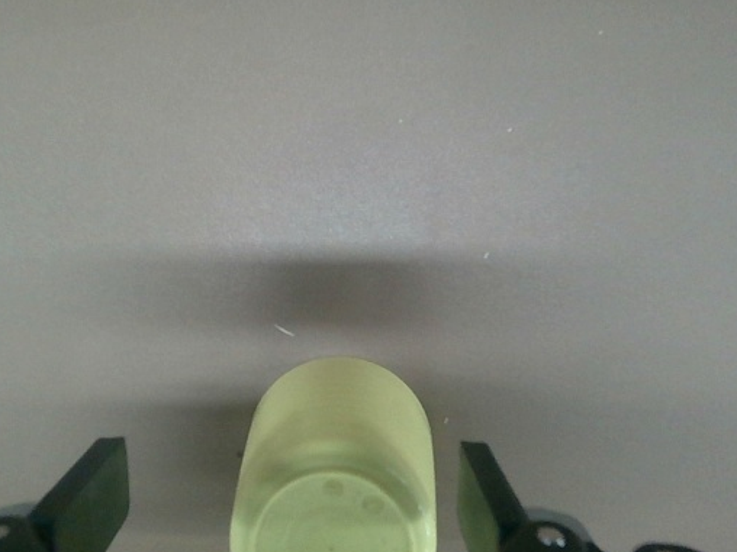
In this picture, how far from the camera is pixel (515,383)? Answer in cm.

23.6 cm

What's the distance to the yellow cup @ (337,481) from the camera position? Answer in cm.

14.4 cm

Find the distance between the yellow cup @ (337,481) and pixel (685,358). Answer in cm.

16.7 cm

